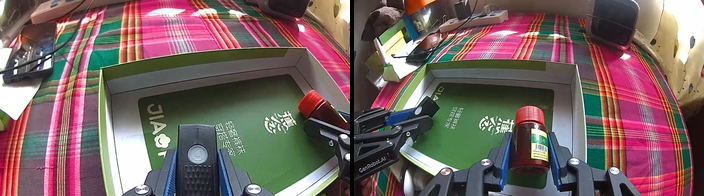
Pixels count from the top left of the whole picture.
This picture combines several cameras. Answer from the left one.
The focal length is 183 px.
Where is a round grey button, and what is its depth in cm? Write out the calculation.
Position in the image: (197, 154)
Opposite edges: (187, 154), (207, 154)
Size in the image = 207 - 187 = 20 px
Physical size ~ 1.3 cm
Distance from the camera = focal length * physical size / size in the image = 183 * 1.3 / 20 = 11.9 cm
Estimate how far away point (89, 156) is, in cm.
12.8
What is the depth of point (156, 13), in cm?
27.2
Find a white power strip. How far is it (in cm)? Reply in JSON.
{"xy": [89, 1], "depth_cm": 26.9}
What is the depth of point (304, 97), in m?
0.163
